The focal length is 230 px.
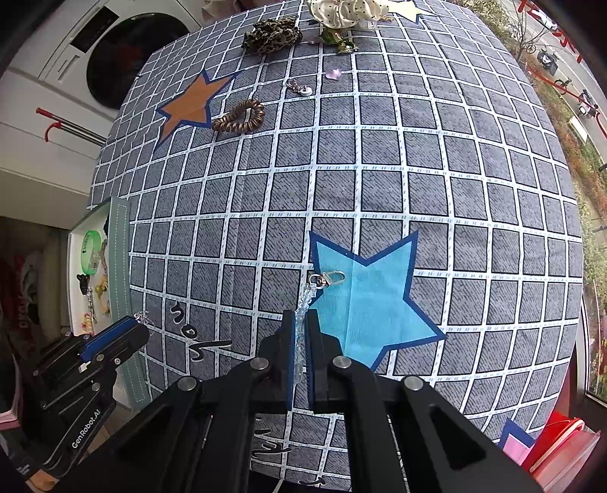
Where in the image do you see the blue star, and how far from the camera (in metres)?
[376, 296], 0.171 metres

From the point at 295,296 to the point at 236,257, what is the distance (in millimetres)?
66

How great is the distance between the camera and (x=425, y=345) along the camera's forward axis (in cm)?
15.6

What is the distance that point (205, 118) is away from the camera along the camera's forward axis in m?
0.241

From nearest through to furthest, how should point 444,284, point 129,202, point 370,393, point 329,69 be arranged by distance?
point 370,393, point 444,284, point 329,69, point 129,202

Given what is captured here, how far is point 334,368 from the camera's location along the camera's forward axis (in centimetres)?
7.0

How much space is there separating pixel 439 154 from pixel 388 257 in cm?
10.6

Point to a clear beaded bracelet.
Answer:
(304,303)

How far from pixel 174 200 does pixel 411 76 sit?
30.5 centimetres

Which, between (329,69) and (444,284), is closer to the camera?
(444,284)

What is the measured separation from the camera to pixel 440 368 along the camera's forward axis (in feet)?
0.492

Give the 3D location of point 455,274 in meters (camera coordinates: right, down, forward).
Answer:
(0.125, 0.012, 0.154)

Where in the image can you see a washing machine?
(114, 57)

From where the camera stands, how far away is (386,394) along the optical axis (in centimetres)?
6.0

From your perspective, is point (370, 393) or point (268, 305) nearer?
point (370, 393)

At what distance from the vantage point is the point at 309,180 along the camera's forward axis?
0.194m

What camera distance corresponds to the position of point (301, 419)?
0.177 metres

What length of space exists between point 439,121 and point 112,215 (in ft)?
1.289

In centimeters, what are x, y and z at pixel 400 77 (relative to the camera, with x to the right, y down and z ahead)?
(11.2, -19.5, 17.7)

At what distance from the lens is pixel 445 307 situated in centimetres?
15.5
